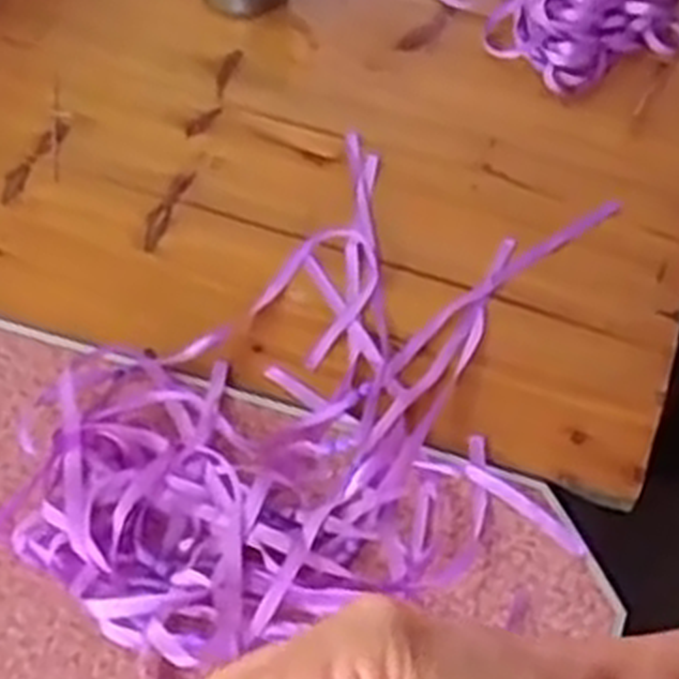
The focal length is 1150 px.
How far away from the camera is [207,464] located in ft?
2.422

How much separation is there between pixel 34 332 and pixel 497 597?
14.14 inches

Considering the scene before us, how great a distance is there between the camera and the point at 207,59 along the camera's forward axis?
3.190ft

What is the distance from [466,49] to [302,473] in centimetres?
43.7

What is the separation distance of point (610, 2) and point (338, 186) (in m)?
0.291

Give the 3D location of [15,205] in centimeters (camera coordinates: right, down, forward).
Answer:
(-23.5, -10.0, 87.9)

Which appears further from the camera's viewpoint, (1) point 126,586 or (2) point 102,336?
(2) point 102,336

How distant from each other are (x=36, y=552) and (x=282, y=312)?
0.747 ft

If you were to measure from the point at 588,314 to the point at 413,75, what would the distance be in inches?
10.81

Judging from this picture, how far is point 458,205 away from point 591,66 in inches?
7.62

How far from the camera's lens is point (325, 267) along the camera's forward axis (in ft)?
2.748

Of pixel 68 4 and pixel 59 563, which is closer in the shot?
pixel 59 563

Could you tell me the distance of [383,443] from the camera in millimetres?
748

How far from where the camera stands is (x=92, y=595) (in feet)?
2.294

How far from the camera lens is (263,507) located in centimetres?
72.5

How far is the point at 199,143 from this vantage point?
0.912 metres

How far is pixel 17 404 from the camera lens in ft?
2.554

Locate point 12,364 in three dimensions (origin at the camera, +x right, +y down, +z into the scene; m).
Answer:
(-0.212, 0.015, 0.794)

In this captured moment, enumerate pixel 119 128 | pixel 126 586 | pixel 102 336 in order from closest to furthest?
pixel 126 586, pixel 102 336, pixel 119 128

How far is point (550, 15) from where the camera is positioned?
955mm

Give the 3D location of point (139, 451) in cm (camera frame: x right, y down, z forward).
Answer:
(-12.1, 6.8, 73.6)

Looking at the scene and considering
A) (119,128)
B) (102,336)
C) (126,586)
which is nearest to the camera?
(126,586)

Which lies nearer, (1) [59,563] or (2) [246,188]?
(1) [59,563]
